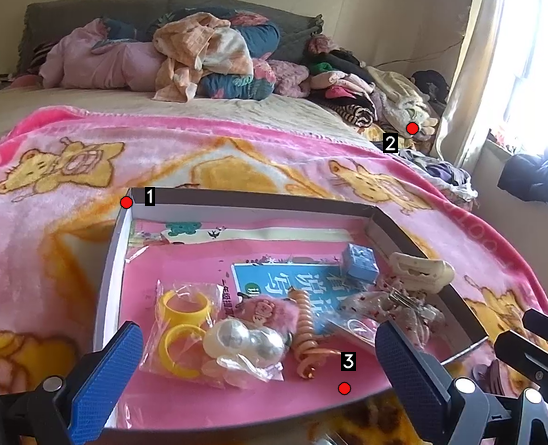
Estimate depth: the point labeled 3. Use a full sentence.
The camera is separated from the point labeled 3 by 17.0 cm.
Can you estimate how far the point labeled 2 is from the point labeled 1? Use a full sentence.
Measured in 3D, the distance from the point labeled 1 to the point labeled 2 is 168.7 cm.
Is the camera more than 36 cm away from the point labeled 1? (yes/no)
no
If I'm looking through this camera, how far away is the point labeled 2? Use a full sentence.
The point labeled 2 is at a depth of 151.1 cm.
